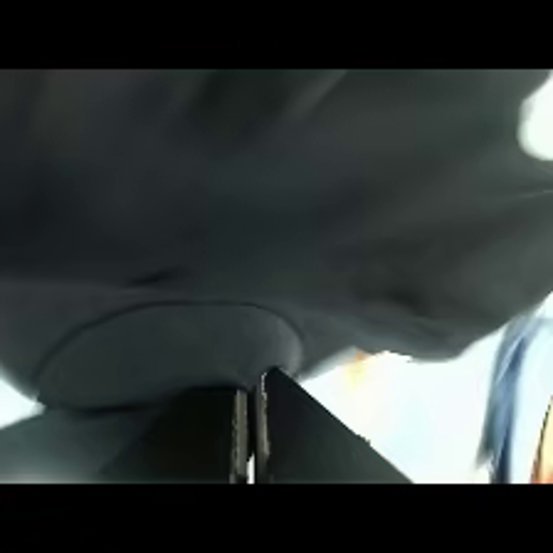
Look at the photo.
Which is further off, pixel column 457, row 369 or pixel column 391, row 415? Format: JSON
Answer: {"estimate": "pixel column 457, row 369"}
Say the depth of pixel column 361, row 378. Give it in inches. Format: JSON
Answer: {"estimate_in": 18.3}
Relative to pixel column 443, row 453, how far back does pixel column 544, row 364 sit (inches)? Format: JSON
Answer: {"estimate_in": 4.6}
How far into the scene is pixel column 413, row 415, counting from the camera (inches)? Format: JSON
Answer: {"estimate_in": 21.7}
Is the camera more than 40 inches away from pixel column 369, row 408? Format: JSON
Answer: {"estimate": false}
How far would I have to move to get from pixel column 369, row 408 to pixel column 457, row 369 in a straight line (inches)? Format: JSON
Answer: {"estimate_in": 6.5}
Estimate the real-world distance between pixel column 443, row 453 and pixel column 391, row 415. Give it in inches. Format: JSON
Answer: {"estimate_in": 5.8}
